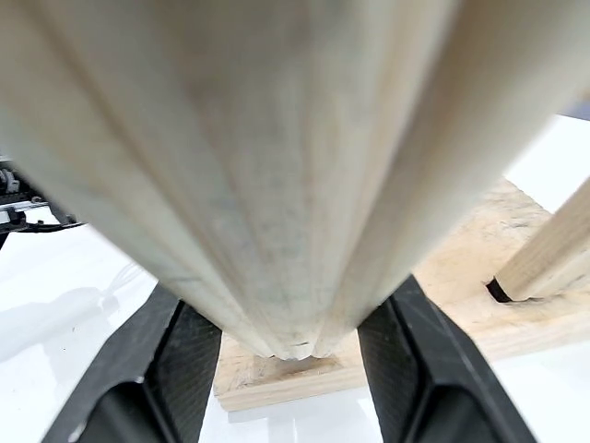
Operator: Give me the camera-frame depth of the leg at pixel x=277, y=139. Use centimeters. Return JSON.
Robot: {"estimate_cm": 3.3}
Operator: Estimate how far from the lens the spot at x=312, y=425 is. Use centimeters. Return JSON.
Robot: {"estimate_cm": 15.6}
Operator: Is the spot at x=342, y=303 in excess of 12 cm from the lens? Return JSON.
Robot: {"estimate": false}
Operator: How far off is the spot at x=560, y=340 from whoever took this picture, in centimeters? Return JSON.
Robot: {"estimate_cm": 15.2}
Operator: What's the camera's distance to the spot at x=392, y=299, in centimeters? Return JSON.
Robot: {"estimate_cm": 6.5}
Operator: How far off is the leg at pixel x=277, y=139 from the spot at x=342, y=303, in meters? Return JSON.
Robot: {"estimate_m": 0.044}
